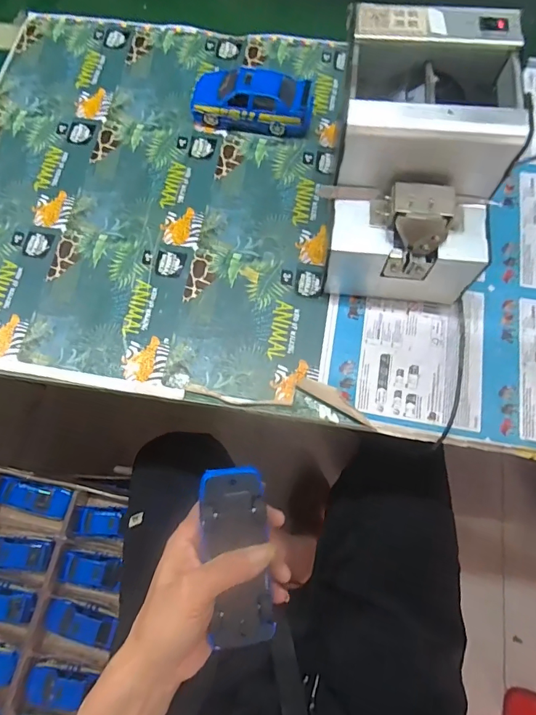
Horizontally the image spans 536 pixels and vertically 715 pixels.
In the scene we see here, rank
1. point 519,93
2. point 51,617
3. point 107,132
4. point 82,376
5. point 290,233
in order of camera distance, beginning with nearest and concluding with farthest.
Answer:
point 519,93 → point 82,376 → point 290,233 → point 107,132 → point 51,617

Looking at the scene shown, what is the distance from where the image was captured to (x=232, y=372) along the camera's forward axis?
1.285 feet

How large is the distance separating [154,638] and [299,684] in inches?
8.24

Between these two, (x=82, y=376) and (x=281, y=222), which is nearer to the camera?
(x=82, y=376)

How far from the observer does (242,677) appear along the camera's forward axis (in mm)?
421

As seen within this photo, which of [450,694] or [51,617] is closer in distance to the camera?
[450,694]

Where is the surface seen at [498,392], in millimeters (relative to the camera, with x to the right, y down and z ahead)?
(204, 31, 378)

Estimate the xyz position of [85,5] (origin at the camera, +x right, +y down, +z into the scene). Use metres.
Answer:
(-0.458, -0.886, 1.074)

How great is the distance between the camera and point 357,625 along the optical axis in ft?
1.47

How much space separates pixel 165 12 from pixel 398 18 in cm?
138.0

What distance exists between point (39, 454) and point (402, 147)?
1262mm

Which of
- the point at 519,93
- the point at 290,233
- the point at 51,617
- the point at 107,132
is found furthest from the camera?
the point at 51,617

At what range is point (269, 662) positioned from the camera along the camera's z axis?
431mm

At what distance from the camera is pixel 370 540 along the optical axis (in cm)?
49.8

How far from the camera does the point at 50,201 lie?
45.6 cm

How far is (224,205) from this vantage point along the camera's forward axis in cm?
44.9

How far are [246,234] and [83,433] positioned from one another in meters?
1.01

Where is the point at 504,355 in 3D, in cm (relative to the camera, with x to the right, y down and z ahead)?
(21.5, -0.1, 38.8)

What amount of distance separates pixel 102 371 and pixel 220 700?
0.33 m

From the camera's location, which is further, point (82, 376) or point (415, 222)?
point (82, 376)

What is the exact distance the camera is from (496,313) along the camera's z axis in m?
0.40

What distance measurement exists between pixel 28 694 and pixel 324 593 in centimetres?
52.6

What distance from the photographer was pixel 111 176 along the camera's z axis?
1.518ft
